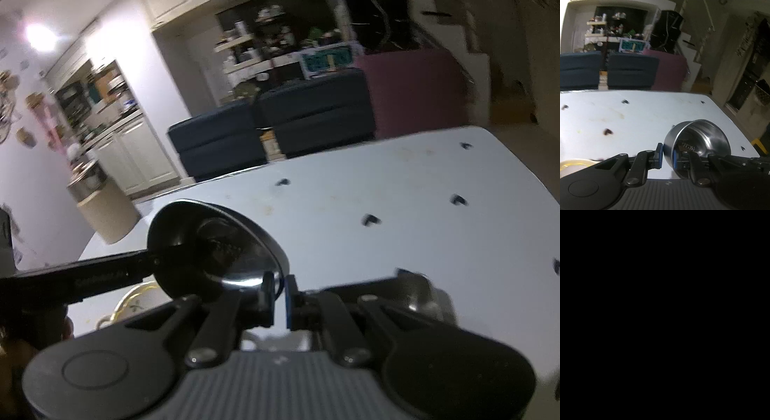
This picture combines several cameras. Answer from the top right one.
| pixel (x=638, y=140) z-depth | 322 millimeters. |
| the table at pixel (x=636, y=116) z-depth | 401 millimeters. |
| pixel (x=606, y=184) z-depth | 44 millimeters. |
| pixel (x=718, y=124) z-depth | 497 millimeters. |
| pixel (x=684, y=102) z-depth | 570 millimeters. |
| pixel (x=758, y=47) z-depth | 1313 millimeters. |
